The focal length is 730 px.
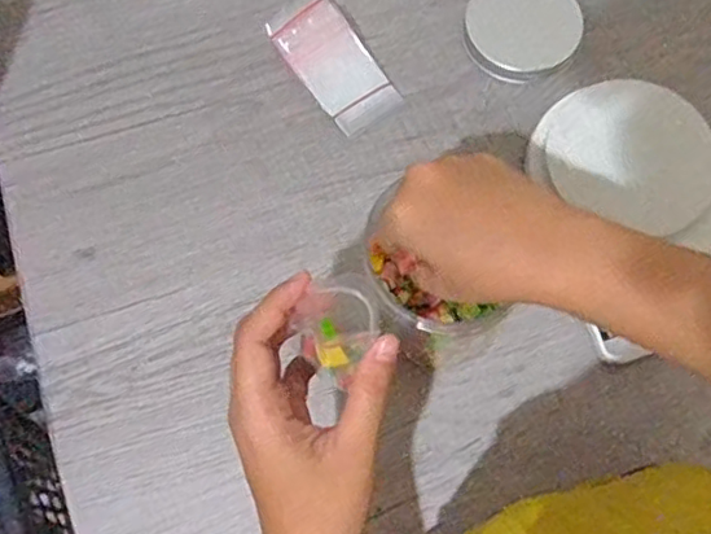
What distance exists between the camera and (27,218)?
52.6 centimetres

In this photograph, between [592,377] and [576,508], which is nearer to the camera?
[576,508]

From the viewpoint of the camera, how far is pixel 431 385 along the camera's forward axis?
1.571ft

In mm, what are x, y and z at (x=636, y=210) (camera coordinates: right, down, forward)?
(181, -37, 464)

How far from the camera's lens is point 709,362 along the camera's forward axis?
12.09 inches

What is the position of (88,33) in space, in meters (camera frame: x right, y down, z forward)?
(-0.210, -0.185, 0.575)

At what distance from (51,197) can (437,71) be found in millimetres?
297

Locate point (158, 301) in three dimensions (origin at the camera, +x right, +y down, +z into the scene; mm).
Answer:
(-134, 23, 504)

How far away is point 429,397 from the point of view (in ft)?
1.56

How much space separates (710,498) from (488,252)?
0.13 meters

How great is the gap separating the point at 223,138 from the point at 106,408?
0.675ft

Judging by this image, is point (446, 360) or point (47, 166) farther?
point (47, 166)

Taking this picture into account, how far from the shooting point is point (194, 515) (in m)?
0.46

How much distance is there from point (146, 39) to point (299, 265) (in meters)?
0.23

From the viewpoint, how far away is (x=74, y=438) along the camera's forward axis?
47.7cm

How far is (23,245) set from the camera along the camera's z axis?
0.52 m

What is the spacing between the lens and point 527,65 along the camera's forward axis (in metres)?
0.54

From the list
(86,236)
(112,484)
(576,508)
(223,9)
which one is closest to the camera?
(576,508)

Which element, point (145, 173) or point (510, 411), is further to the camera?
point (145, 173)

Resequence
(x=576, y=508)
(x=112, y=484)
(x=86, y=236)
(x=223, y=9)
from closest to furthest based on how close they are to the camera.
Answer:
(x=576, y=508)
(x=112, y=484)
(x=86, y=236)
(x=223, y=9)

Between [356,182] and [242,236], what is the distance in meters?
0.09

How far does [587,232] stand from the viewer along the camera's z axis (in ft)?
1.03

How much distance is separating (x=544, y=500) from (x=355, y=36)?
0.36 meters
